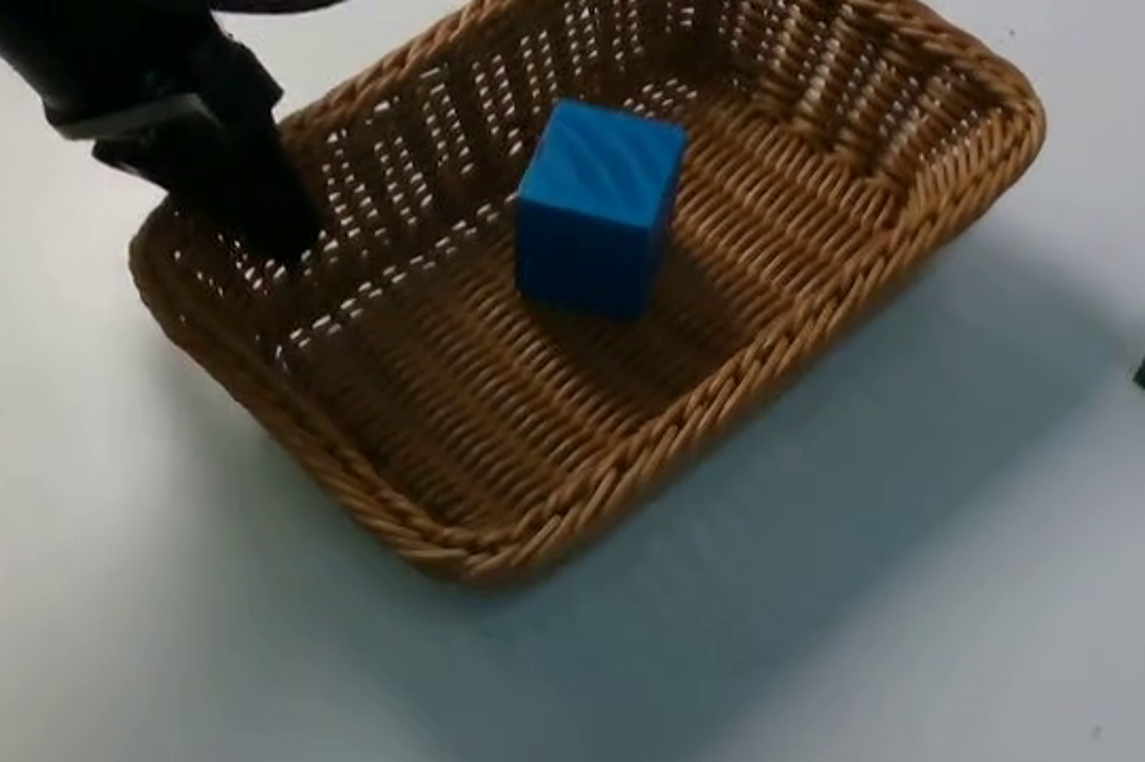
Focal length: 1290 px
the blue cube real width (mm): 54
